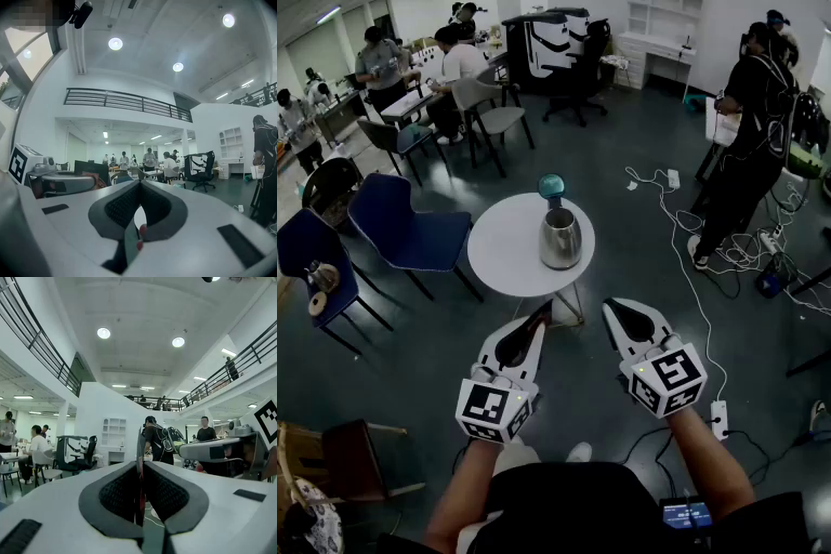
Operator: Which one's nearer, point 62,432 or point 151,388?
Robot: Point 62,432.
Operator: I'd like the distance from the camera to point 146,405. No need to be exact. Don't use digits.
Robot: Seven hundred thirty-one centimetres.
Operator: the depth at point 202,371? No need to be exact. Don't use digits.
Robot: Six hundred forty-four centimetres.
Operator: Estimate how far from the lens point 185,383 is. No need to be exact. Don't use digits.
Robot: Eight hundred twenty-six centimetres.
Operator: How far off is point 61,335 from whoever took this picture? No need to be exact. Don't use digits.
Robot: Two hundred eighty-two centimetres.
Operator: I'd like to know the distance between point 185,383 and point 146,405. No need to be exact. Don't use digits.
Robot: Four hundred sixteen centimetres.
